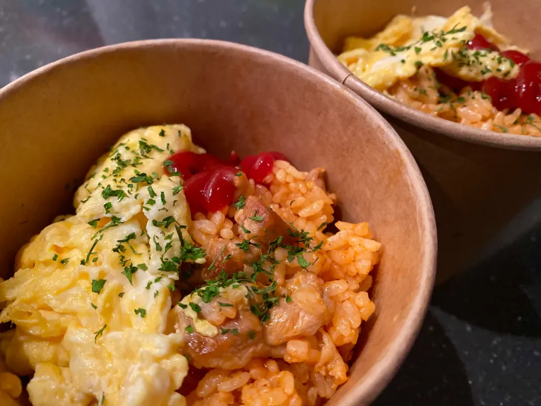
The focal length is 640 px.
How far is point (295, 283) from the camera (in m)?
0.209
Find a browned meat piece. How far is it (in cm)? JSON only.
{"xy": [226, 343], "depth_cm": 19.2}
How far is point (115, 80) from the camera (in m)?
0.240
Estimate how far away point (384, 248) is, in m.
0.217
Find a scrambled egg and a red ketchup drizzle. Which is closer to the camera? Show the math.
Scrambled egg: at (428, 49), depth: about 27.0 cm
Red ketchup drizzle: at (217, 176), depth: about 23.2 cm
Compare the depths: 23.2 < 27.0
Closer to the camera: red ketchup drizzle
